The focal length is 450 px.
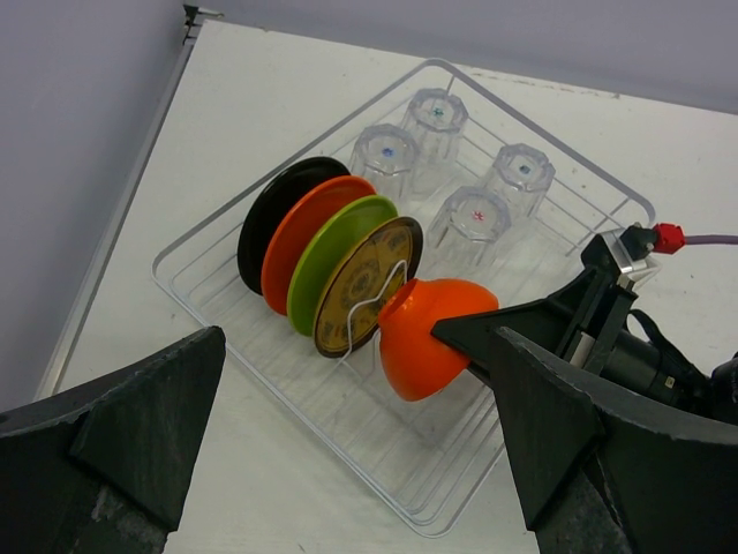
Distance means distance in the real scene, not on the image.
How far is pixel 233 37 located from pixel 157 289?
413 millimetres

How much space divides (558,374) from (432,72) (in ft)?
2.21

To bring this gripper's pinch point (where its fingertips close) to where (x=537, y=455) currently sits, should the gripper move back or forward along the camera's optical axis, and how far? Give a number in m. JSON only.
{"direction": "back", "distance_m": 0.045}

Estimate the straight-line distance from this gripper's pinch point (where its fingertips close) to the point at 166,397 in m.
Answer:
0.06

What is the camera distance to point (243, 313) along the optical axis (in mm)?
472

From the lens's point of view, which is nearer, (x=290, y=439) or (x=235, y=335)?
(x=290, y=439)

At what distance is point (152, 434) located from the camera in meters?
0.10

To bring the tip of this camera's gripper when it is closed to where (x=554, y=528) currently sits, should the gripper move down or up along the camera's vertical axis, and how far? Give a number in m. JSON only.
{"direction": "down", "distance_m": 0.028}

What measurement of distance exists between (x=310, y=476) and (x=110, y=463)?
0.36m

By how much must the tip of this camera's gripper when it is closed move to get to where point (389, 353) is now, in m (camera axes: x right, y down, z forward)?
(0.018, 0.029, 0.183)

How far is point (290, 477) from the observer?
0.41m

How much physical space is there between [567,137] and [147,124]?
23.15 inches

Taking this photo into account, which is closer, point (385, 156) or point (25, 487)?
point (25, 487)

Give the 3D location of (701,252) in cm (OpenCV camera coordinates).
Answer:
(43.6, -3.8, 59.6)

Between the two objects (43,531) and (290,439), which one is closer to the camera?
(43,531)

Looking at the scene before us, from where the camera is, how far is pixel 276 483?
40.6cm

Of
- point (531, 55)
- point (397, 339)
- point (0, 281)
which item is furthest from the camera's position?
point (531, 55)

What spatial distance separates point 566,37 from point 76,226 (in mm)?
708

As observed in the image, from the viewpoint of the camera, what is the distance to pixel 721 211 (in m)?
0.63

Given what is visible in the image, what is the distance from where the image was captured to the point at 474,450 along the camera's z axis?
1.450ft

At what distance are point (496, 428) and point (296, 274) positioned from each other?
259 millimetres

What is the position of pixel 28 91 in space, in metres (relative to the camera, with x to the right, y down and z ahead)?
(-0.305, -0.165, 0.390)

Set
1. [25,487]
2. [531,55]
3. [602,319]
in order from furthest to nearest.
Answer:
[531,55]
[602,319]
[25,487]

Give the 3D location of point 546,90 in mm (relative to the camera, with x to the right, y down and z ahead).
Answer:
(265, -296, 697)

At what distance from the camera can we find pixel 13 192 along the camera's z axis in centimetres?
38.9

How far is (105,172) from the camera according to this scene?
0.52 meters

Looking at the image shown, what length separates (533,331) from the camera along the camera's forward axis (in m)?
0.29
